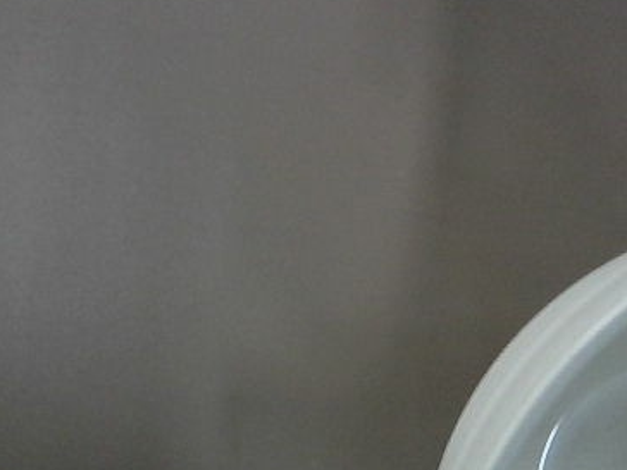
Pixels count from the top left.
The range from the camera to the spot at pixel [59, 117] is 17.6cm.
The Euclidean distance from the spot at pixel [155, 86] to the spot at pixel [224, 181] measures 2.5cm.
The picture puts the spot at pixel [155, 86] at a depth of 17.8cm.
The spot at pixel [145, 458] has a depth from the camera of 18.6cm.
The segment joining the spot at pixel [505, 95] and the spot at pixel [395, 352] has a length of 6.6cm.
The distance separating the spot at pixel [145, 458] and the spot at pixel [59, 117] is roughly 7.9cm.
